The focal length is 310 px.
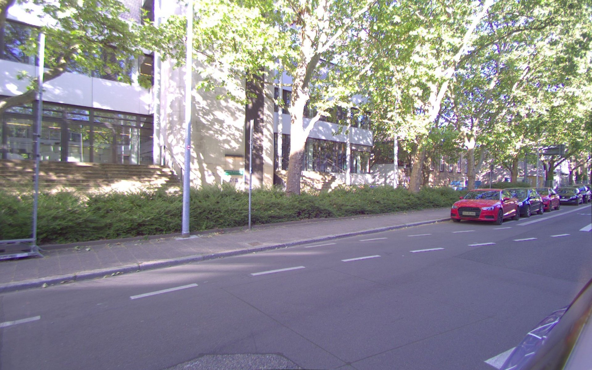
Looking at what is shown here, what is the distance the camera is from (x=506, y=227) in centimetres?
1076

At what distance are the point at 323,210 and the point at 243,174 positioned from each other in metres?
8.13

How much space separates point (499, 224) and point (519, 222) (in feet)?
3.88

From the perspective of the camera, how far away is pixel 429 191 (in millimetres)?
17549

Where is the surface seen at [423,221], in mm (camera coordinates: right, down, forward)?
(5297, 1548, 12346)

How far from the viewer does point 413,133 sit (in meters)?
15.0

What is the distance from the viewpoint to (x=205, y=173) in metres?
17.0

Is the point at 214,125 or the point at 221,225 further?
the point at 214,125

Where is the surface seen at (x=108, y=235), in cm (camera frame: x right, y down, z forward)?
(-431, 122, 717)

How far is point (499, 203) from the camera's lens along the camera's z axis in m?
12.1

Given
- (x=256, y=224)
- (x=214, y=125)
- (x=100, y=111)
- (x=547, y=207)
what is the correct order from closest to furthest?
(x=256, y=224), (x=214, y=125), (x=547, y=207), (x=100, y=111)

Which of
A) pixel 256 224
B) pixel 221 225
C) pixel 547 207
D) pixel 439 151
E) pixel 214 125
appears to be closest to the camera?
pixel 221 225

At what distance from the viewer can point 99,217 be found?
287 inches

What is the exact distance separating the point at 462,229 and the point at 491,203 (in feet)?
9.00

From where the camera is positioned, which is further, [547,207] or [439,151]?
[439,151]

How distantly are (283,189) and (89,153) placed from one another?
12.5m

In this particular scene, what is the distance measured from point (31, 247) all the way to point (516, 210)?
16.6 meters

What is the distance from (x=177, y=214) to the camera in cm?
848

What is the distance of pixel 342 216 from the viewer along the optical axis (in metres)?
12.2

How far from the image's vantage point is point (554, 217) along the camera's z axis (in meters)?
14.1

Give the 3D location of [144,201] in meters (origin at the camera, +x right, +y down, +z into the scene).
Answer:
(-4.14, 0.55, 8.60)

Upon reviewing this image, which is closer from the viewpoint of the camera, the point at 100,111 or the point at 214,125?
the point at 214,125

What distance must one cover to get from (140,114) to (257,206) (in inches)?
538
